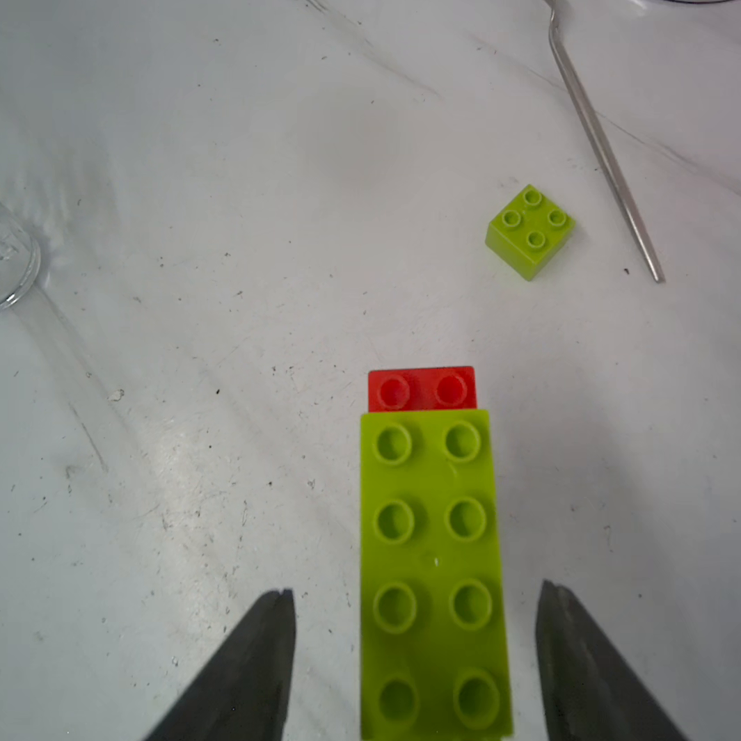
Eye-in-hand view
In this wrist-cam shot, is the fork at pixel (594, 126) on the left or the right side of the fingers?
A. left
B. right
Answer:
B
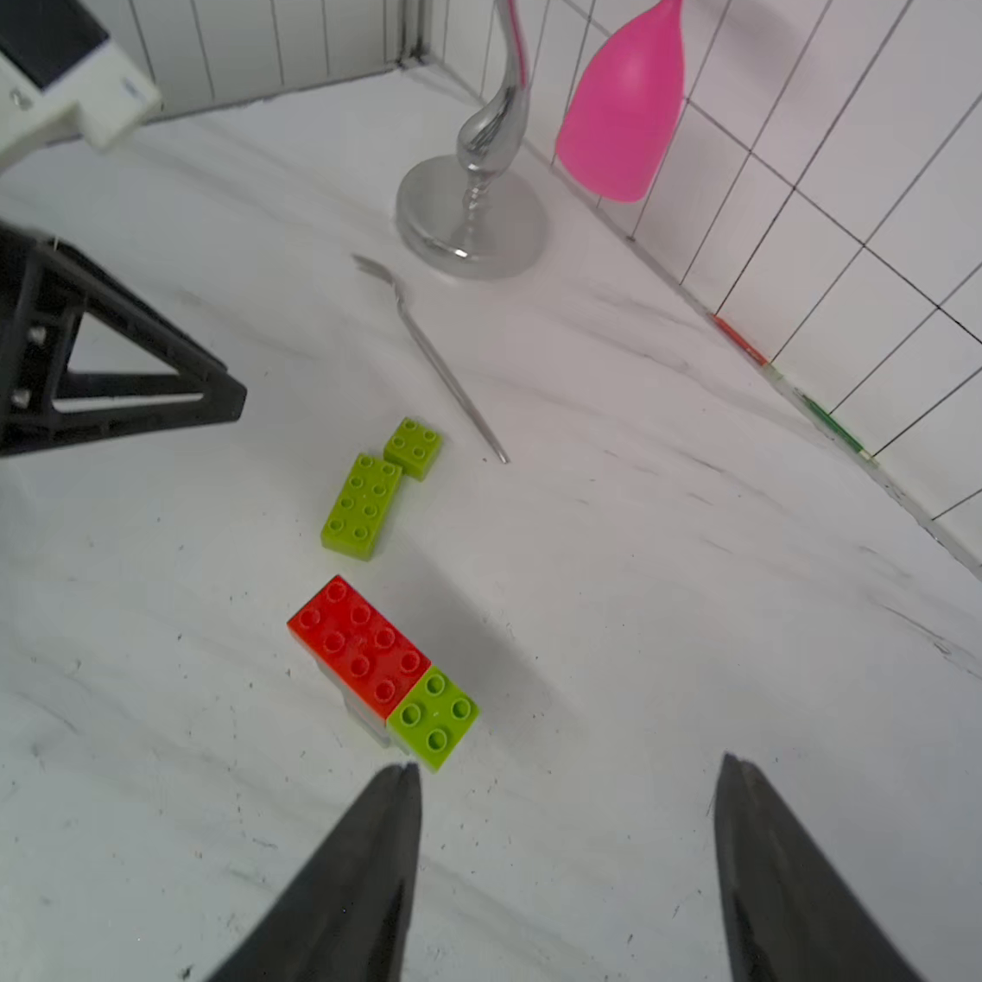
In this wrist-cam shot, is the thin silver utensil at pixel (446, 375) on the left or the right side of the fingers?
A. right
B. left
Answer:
B
